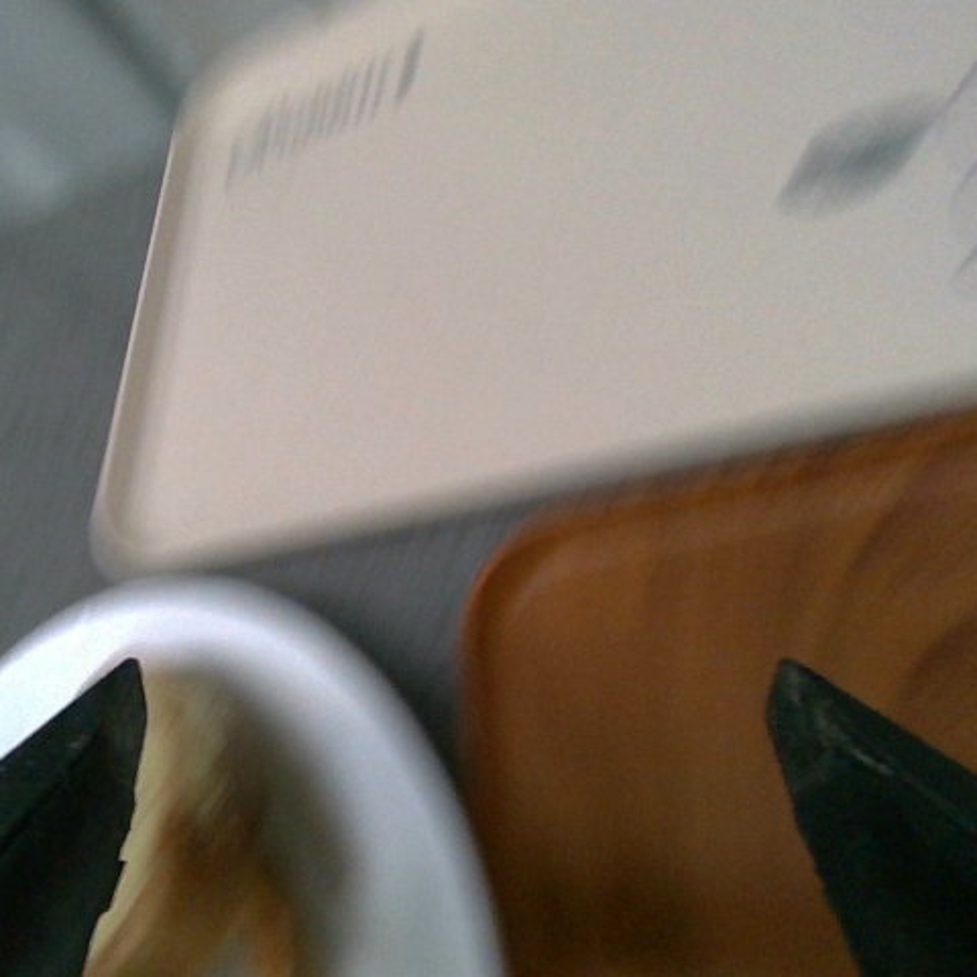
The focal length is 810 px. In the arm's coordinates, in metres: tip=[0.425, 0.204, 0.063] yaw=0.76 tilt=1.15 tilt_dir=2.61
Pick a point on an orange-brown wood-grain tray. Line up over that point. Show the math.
Orange-brown wood-grain tray: pixel (629, 625)
Where the gripper would land: (651, 811)
Offset right in the image ≈ 0.002 m
Offset up in the image ≈ 0.041 m
Image right, in the arm's axes = (cos(yaw), sin(yaw)) = (cos(0.76), sin(0.76)) = (0.725, 0.689)
Image up, in the arm's axes = (-sin(yaw), cos(yaw)) = (-0.689, 0.725)
Move = offset right * image right + offset up * image up = 0.002 * (0.725, 0.689) + 0.041 * (-0.689, 0.725) = (-0.027, 0.031) m
Goal = tip + move = (0.425, 0.204) + (-0.027, 0.031) = (0.398, 0.235) m
Distance to move = sqrt((-0.027)^2 + 0.031^2) = 0.041 m
Lined up before the move (within 0.02 m)? 0.041 >= 0.02, so no
